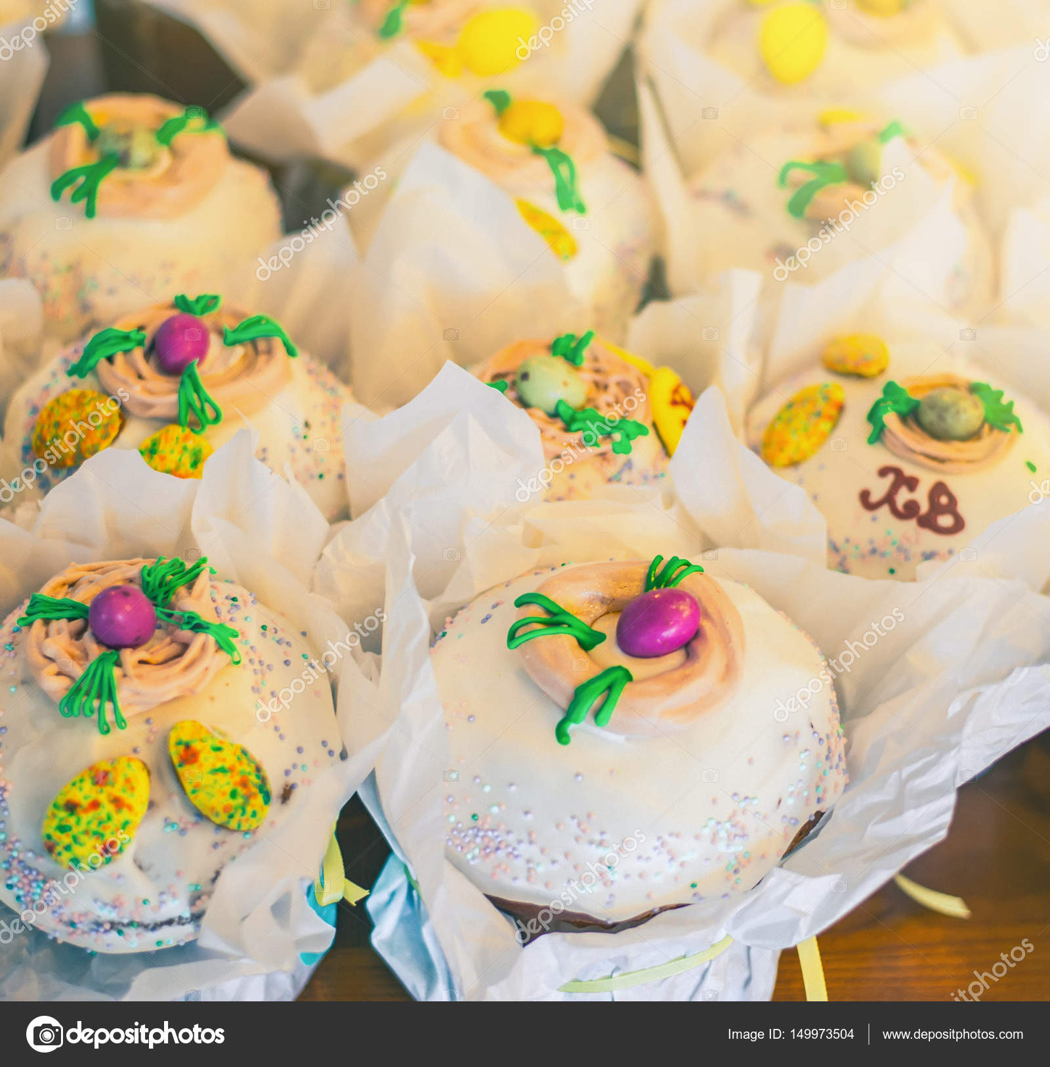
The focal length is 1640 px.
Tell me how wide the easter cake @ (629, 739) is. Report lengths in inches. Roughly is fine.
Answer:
around 5 inches
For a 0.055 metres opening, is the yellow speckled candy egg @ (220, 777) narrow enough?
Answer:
yes
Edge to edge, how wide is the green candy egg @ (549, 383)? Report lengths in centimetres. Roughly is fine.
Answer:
around 2 centimetres
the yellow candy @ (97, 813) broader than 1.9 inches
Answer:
no
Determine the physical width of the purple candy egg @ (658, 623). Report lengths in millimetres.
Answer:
around 19 millimetres
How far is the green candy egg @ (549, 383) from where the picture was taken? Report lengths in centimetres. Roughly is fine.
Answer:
around 58 centimetres
